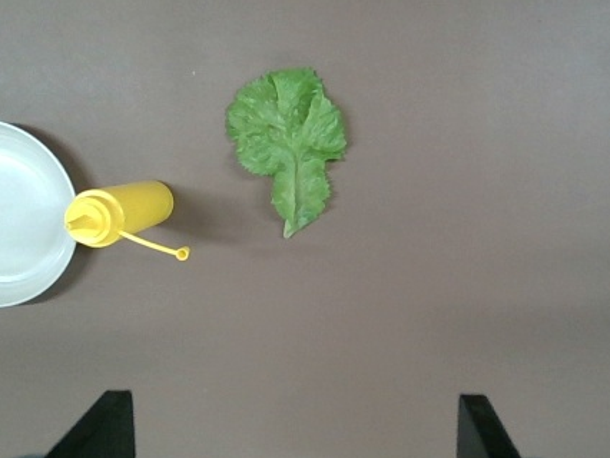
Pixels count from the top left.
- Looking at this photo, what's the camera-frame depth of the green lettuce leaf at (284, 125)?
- 56.4 cm
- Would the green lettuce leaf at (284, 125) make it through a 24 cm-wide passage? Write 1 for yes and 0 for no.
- 1
